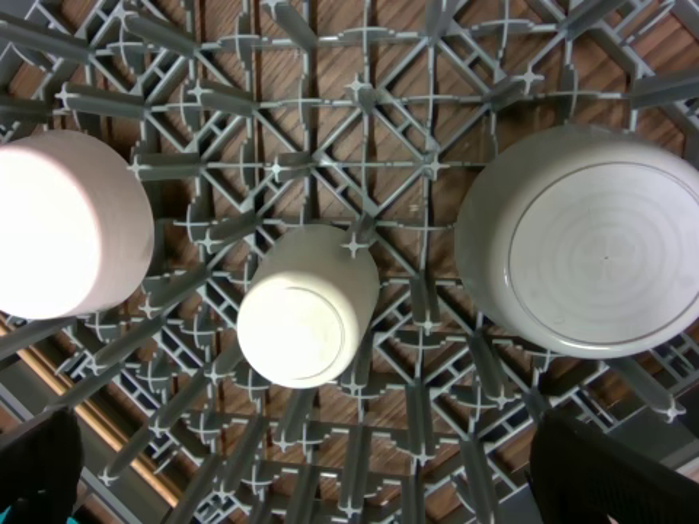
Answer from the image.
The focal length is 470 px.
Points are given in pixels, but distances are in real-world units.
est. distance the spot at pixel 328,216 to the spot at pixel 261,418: 0.156 m.
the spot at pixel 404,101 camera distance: 0.285 m.
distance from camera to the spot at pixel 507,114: 0.292 m.
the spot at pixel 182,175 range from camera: 0.282 m.
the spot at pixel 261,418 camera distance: 0.341 m.
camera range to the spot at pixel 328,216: 0.312 m.
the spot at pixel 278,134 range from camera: 0.298 m.
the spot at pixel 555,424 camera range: 0.091 m.
